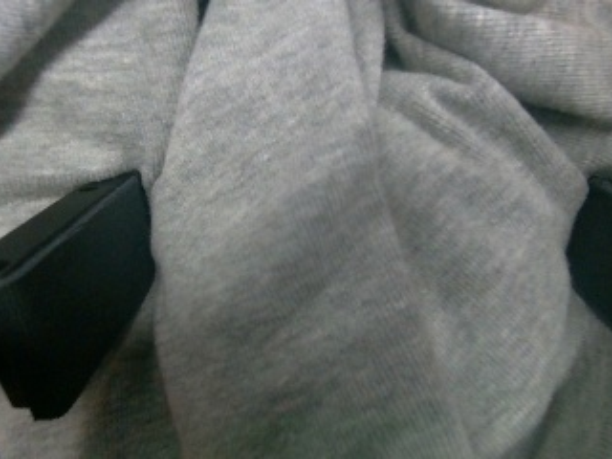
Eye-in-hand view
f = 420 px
Prompt: What is the direct line distance between the spot at (117, 150) and the spot at (92, 94) in inches?
Response: About 0.5 inches.

Prompt: The spot at (117, 150) is how far from the camera in inches?
Response: About 3.4 inches.

Prompt: Depth to the spot at (538, 29), please. (in inches)
Response: About 3.0 inches.

